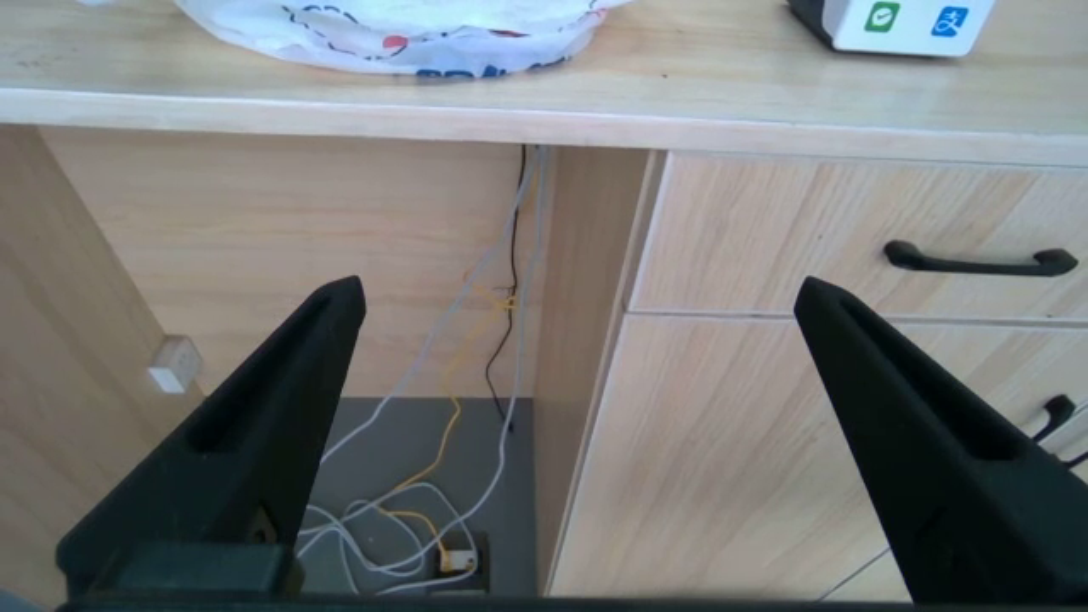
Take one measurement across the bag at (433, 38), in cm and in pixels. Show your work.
Physical size ≈ 20.6 cm
Edges: (220, 38), (590, 38)
Size in pixels = 590 − 220 = 370 px
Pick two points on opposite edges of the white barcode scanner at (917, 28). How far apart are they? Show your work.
Physical size ≈ 10.1 cm
Edges: (810, 28), (981, 28)
Size in pixels = 981 − 810 = 171 px
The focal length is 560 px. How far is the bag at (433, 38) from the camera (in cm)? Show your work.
Distance = focal length × physical size ÷ size in pixels = 560 × 20.6 ÷ 370 = 31.2 cm
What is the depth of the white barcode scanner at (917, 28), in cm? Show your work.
Distance = focal length × physical size ÷ size in pixels = 560 × 10.1 ÷ 171 = 33.1 cm
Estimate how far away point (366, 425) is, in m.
1.181
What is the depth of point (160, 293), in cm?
101.2
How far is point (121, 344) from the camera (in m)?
0.964
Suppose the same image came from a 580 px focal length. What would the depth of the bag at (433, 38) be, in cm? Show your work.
Distance = focal length × physical size ÷ size in pixels = 580 × 20.6 ÷ 370 = 32.3 cm
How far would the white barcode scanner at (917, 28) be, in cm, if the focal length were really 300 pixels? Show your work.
Distance = focal length × physical size ÷ size in pixels = 300 × 10.1 ÷ 171 = 17.7 cm
